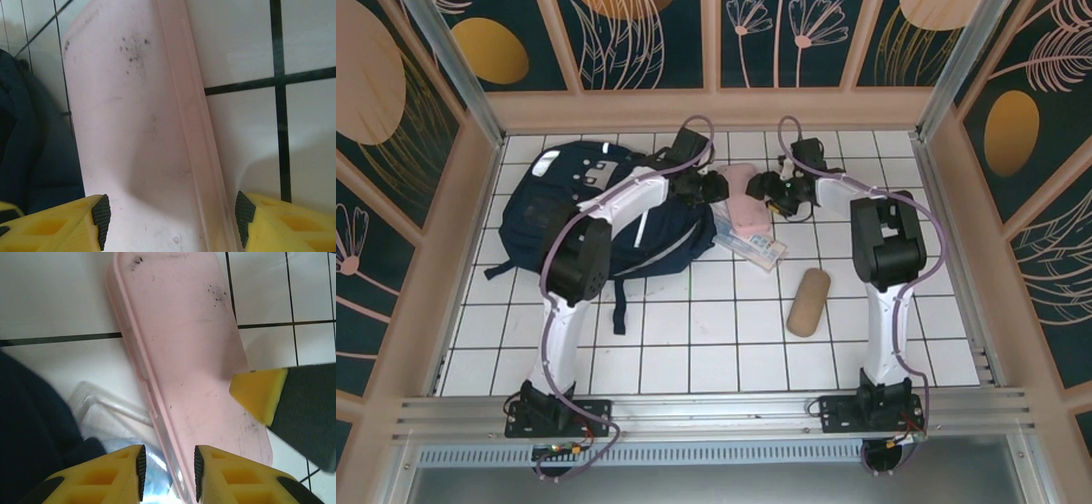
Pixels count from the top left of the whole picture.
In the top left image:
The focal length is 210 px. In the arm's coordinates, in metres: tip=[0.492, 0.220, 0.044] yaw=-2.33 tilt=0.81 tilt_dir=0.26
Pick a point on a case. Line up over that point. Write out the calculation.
Case: at (131, 115)
Spot straight below the gripper: (172, 204)
Error right in the picture ≈ -0.017 m
Error up in the picture ≈ 0.040 m
Picture right, in the arm's axes = (cos(yaw), sin(yaw)) = (cos(-2.33), sin(-2.33)) = (-0.688, -0.725)
Picture up, in the arm's axes = (-sin(yaw), cos(yaw)) = (0.725, -0.688)
Move = error right × picture right + error up × picture up = -0.017 × (-0.688, -0.725) + 0.040 × (0.725, -0.688) = (0.041, -0.015) m
New position = tip + move = (0.492, 0.220) + (0.041, -0.015) = (0.533, 0.205) m
Length of the move = √(0.041² + (-0.015)²) = 0.044 m
Already lined up (within 0.02 m)? 0.044 ≥ 0.02, so no
